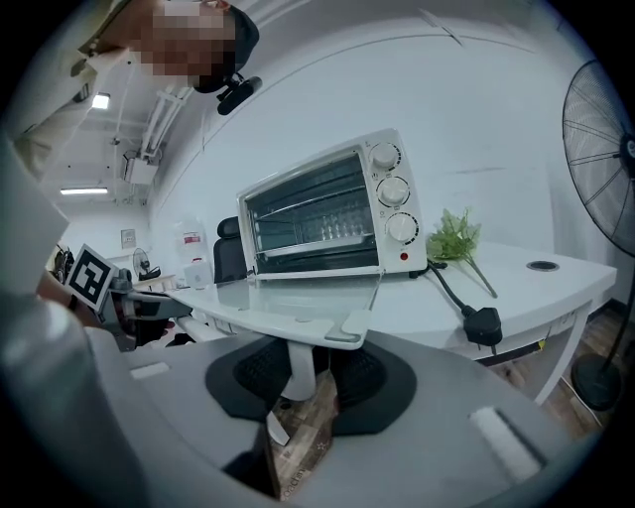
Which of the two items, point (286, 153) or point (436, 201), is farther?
point (286, 153)

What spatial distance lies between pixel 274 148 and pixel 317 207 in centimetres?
67.6

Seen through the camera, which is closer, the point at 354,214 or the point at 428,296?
the point at 428,296

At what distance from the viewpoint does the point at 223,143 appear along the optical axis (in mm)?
1089

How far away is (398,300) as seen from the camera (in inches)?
7.25

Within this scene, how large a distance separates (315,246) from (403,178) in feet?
0.68

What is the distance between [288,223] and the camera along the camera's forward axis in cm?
54.4

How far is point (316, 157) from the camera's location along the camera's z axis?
0.26 metres

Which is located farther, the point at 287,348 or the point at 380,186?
the point at 380,186

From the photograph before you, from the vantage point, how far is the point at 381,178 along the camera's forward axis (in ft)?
0.72

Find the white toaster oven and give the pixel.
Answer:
(327,213)

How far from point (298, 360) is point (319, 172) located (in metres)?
0.32

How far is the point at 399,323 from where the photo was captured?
0.13 meters

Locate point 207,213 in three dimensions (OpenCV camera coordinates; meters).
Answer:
(-1.079, -0.368, 1.290)

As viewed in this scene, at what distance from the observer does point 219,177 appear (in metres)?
1.15

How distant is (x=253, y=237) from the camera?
1.303 ft

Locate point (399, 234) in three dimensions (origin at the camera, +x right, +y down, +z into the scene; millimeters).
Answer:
(129, -24, 213)

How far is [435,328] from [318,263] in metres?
0.25

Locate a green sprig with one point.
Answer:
(455, 237)
